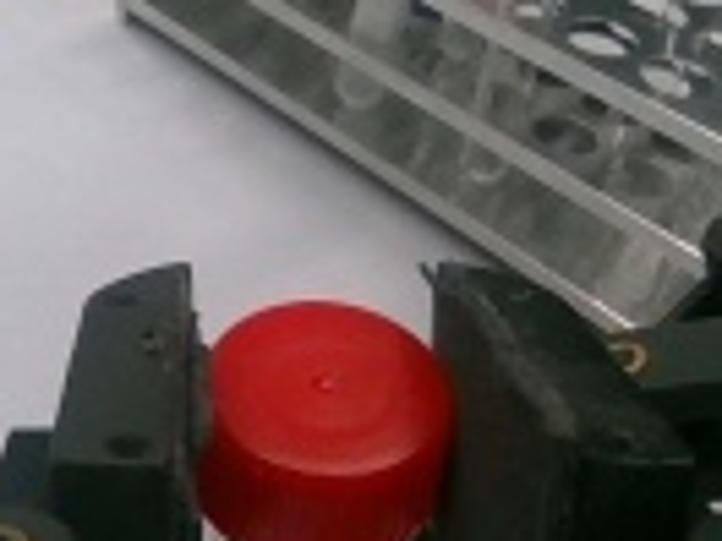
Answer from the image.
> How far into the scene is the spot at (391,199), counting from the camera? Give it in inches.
14.9 inches
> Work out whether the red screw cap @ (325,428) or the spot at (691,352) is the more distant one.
The spot at (691,352)
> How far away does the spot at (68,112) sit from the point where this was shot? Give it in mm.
387 millimeters
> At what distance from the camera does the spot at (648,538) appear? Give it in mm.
78 millimeters
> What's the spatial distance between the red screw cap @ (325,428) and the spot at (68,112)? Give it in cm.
32.6 centimeters
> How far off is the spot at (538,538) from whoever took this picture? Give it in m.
0.079 meters
